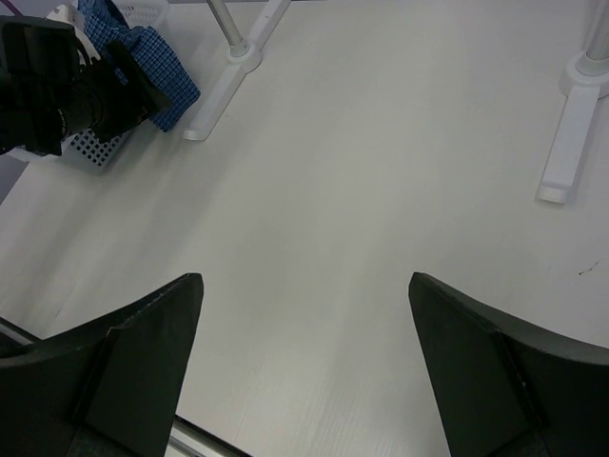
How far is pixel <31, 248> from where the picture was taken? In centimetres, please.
62.7 centimetres.

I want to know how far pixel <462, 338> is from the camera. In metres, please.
Looks like 0.100 metres.

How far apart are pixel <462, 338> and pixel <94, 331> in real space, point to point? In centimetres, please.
That's roughly 9.4 centimetres.

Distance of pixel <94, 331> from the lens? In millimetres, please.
Somewhere near 88 millimetres.

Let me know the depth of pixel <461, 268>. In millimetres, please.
Depth: 414 millimetres.

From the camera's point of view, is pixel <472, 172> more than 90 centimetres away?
no

